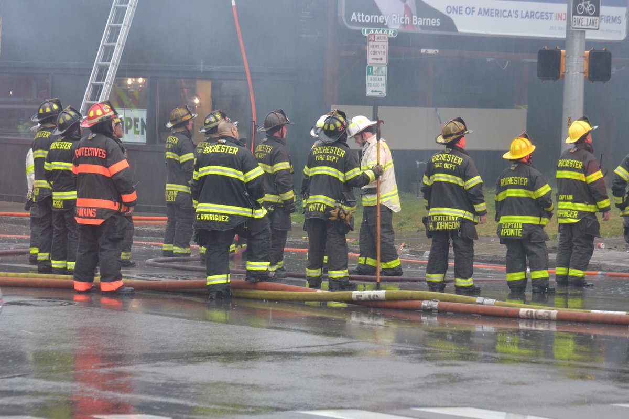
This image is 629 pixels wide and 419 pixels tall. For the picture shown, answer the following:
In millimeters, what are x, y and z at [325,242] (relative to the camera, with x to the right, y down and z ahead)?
(115, 337, 17998)

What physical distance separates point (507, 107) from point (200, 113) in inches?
326

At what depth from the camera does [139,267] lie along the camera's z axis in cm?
2148

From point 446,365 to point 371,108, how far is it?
2464 centimetres

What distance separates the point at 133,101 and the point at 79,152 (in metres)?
17.4

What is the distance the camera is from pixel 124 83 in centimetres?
3402

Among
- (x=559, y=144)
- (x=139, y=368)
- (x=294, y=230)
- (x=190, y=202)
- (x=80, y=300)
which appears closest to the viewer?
(x=139, y=368)

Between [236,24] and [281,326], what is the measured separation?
18379 mm

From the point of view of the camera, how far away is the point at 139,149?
110ft

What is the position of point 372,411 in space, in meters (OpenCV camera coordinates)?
(0.31, 1.07, 9.36)

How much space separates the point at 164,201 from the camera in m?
33.0

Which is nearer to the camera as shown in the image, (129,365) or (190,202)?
(129,365)

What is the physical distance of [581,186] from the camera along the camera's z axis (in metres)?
19.4

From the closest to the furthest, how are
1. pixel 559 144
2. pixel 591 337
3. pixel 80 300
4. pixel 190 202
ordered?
pixel 591 337 → pixel 80 300 → pixel 190 202 → pixel 559 144

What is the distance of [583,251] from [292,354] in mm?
8231

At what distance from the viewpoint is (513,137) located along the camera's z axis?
38.7 metres

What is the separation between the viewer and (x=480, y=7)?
34506mm

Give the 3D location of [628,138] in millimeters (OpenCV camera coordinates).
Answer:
(7321, -1649, 41048)

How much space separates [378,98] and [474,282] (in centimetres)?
1675

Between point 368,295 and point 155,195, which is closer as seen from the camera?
point 368,295

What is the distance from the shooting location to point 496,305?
15085mm

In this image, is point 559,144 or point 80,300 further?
point 559,144

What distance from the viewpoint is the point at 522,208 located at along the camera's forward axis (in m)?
18.4
